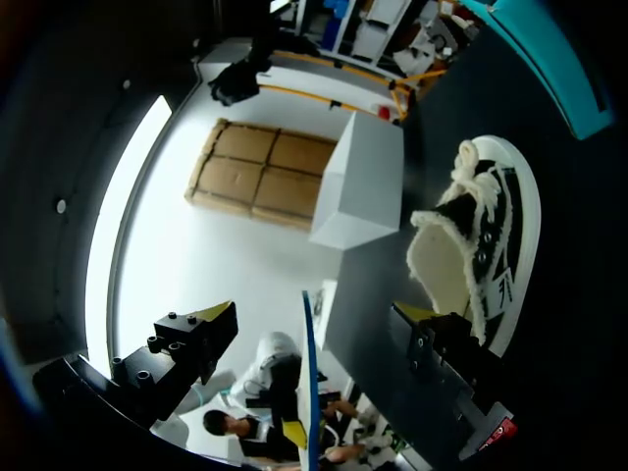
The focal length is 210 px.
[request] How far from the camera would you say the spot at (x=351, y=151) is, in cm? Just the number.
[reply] 42.9
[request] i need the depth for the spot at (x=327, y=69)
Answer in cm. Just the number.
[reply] 170.1
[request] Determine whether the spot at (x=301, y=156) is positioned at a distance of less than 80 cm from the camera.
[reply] No.
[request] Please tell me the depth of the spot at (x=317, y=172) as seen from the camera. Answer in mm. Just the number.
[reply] 1586
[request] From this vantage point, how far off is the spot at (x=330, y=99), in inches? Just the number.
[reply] 50.4
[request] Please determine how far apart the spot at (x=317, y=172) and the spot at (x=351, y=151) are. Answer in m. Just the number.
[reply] 1.194
